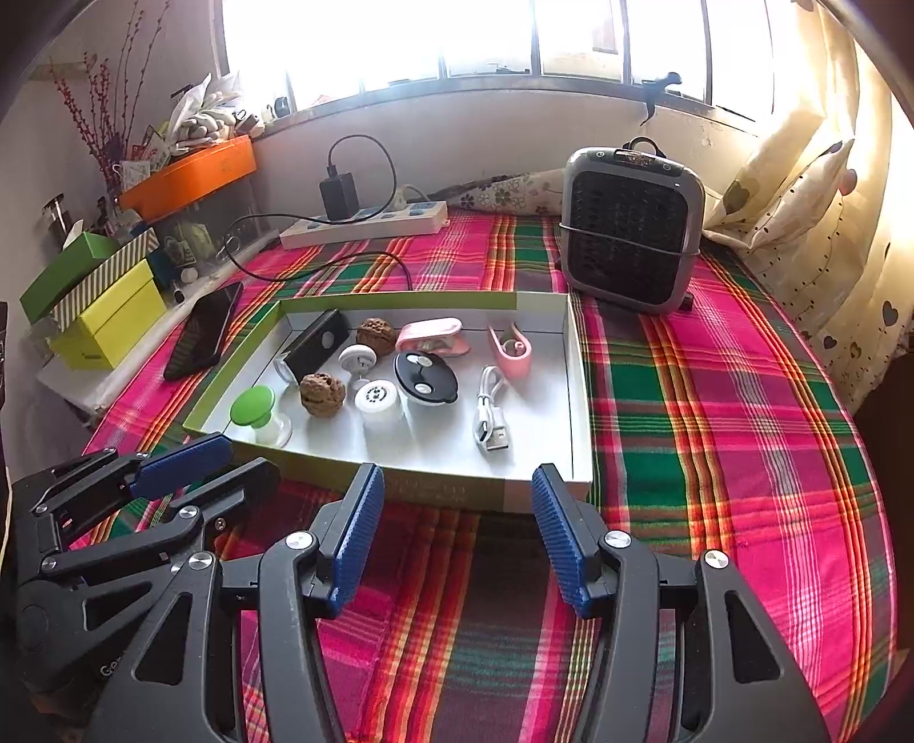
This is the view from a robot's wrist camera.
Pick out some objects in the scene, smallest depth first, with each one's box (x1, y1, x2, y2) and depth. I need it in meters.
white usb cable: [474, 366, 510, 452]; 0.187 m
shallow cardboard box: [185, 292, 592, 512]; 0.192 m
white round container: [355, 380, 403, 429]; 0.199 m
black oval case: [394, 351, 458, 405]; 0.213 m
gray portable heater: [560, 137, 704, 314]; 0.224 m
pink stapler: [488, 323, 532, 380]; 0.235 m
pink stapler: [396, 318, 470, 357]; 0.238 m
black smartphone: [163, 282, 243, 381]; 0.293 m
white power strip: [280, 202, 448, 249]; 0.418 m

